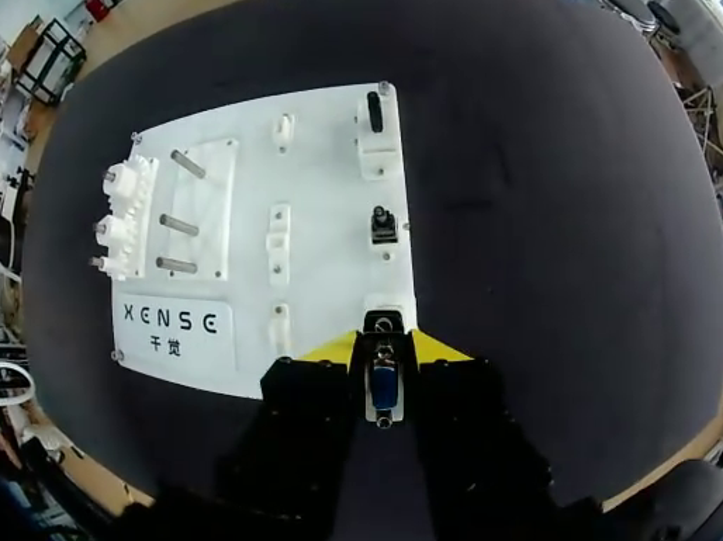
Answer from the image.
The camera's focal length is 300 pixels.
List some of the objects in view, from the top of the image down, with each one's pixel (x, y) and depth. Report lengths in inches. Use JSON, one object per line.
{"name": "white plastic part", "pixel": [283, 128], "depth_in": 8.4}
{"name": "white plastic part", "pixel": [380, 158], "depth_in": 8.0}
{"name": "metal peg", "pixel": [168, 221], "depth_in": 6.3}
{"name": "white plastic part", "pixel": [266, 240], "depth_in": 8.1}
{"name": "metal peg", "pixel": [172, 264], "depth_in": 6.4}

